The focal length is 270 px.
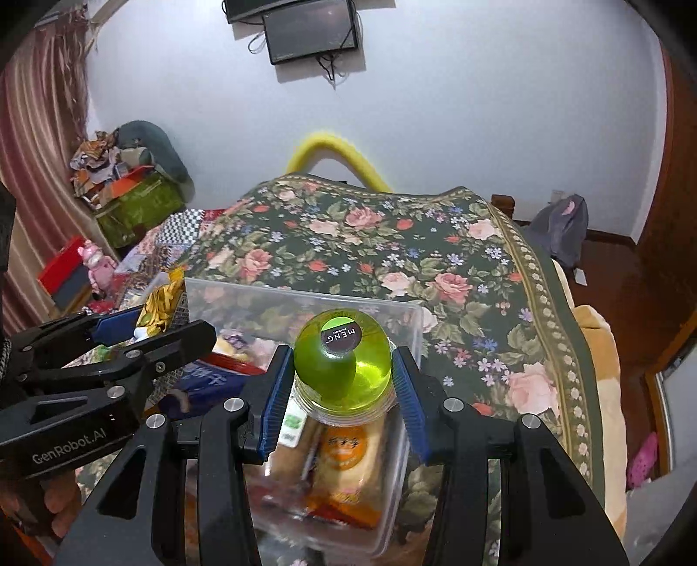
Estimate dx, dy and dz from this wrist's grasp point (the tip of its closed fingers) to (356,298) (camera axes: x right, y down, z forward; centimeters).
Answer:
(1.0, -3.0, 5.7)

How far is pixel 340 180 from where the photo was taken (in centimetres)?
127.9

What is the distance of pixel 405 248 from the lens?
386 millimetres

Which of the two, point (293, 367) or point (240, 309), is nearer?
point (293, 367)

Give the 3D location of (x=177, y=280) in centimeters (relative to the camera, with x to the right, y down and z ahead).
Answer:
(-8.6, -0.5, 12.4)

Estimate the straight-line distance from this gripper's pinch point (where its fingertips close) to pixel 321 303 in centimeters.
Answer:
7.0

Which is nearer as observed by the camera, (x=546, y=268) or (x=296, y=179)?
(x=546, y=268)

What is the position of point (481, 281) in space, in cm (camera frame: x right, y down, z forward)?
(17.1, -0.9, 29.6)

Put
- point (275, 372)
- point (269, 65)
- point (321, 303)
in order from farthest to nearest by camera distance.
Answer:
point (269, 65), point (321, 303), point (275, 372)

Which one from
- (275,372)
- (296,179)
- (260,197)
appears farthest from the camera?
(296,179)

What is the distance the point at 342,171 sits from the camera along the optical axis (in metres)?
1.245

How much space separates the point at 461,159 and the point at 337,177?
24.53 inches

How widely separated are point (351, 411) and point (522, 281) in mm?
281

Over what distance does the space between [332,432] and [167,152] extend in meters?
1.650

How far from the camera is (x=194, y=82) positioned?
0.942 m

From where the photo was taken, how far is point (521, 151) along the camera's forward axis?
3.180 feet

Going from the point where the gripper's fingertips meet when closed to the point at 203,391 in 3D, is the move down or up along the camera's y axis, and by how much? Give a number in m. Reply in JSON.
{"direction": "down", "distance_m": 0.023}

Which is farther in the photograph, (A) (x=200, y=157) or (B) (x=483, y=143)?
(A) (x=200, y=157)

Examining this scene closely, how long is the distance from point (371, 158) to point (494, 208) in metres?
0.918

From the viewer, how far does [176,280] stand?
12.5 cm

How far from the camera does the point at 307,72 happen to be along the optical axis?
91.1 centimetres

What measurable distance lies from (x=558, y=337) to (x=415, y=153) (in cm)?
115.2

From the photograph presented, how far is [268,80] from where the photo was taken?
95.1 centimetres

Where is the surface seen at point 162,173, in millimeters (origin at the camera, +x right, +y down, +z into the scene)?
(-1045, -680, 1222)

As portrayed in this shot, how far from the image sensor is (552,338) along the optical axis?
21.0 centimetres

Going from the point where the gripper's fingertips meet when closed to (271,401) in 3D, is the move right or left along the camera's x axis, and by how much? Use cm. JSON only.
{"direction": "left", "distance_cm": 2.3}

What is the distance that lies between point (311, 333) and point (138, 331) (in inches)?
4.09
